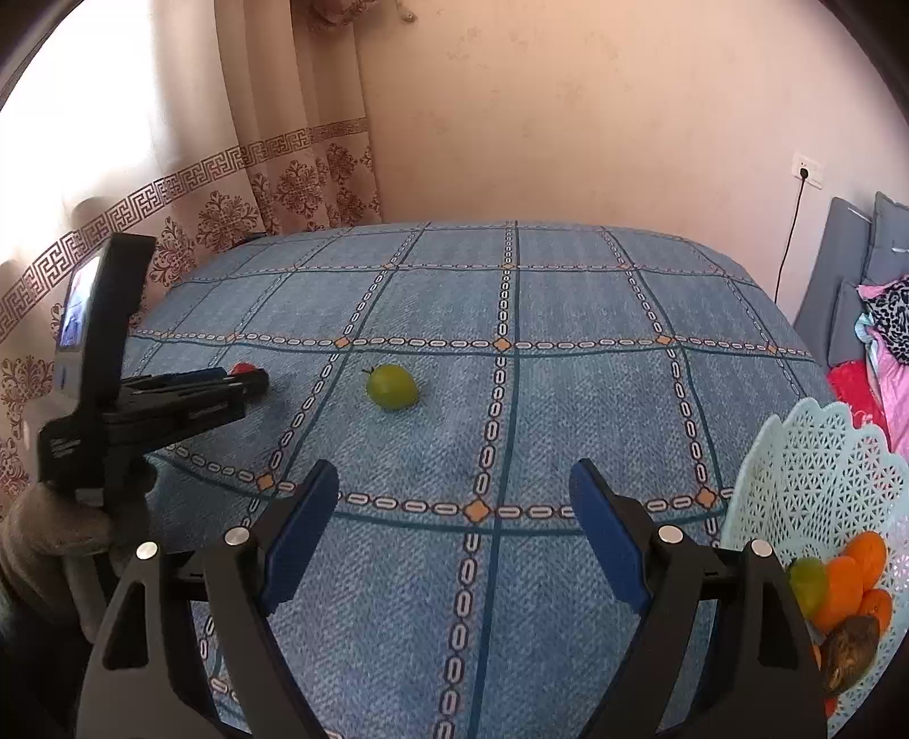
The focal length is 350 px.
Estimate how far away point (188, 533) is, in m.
0.15
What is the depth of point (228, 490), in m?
0.17
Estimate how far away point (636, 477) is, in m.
0.16
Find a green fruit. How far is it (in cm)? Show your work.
Position in the image: (390, 386)
Edges: (367, 394), (414, 380)
Apparent size = sqrt((414 - 367)**2 + (394 - 380)**2) = 49 px
Physical size ~ 3.0 cm
Distance = focal length * physical size / apparent size = 350 * 3.0 / 49 = 21.4 cm
